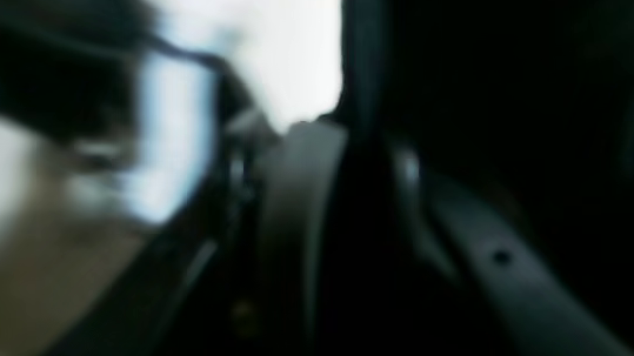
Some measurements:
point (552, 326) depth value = 0.069 m.
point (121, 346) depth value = 0.069 m.
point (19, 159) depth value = 0.279 m.
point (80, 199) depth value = 0.271 m.
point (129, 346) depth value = 0.069 m.
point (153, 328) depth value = 0.071 m.
